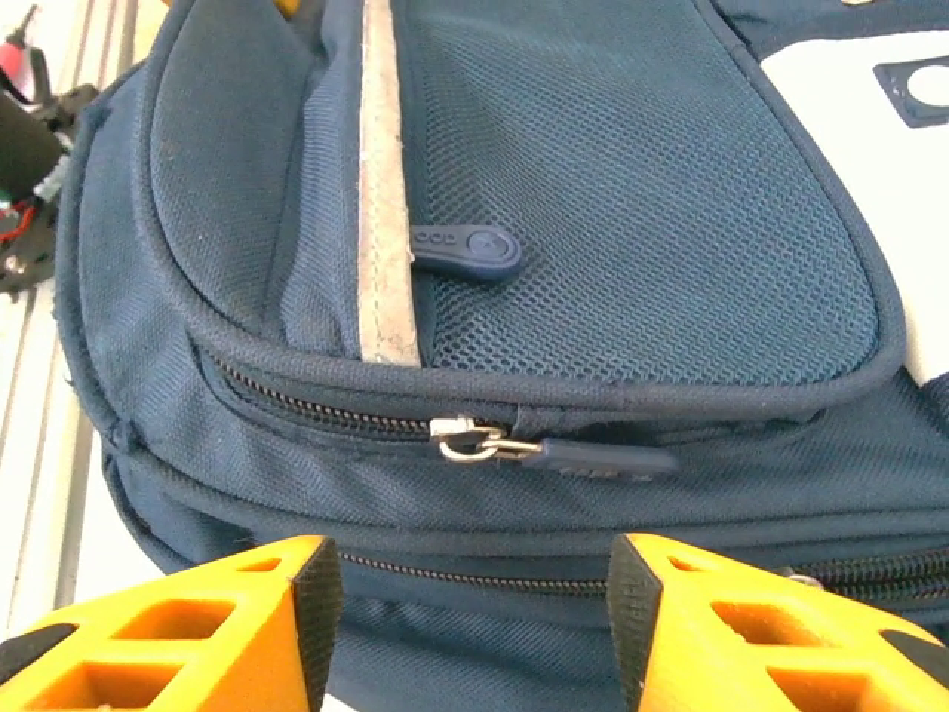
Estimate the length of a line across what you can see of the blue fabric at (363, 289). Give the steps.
Physical span: about 19.4 cm
Opposite edges: (58, 289), (893, 289)
Span in pixels = 893 - 58 = 835 px
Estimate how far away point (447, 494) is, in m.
0.122
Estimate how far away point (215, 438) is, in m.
0.123
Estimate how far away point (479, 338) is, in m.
0.118
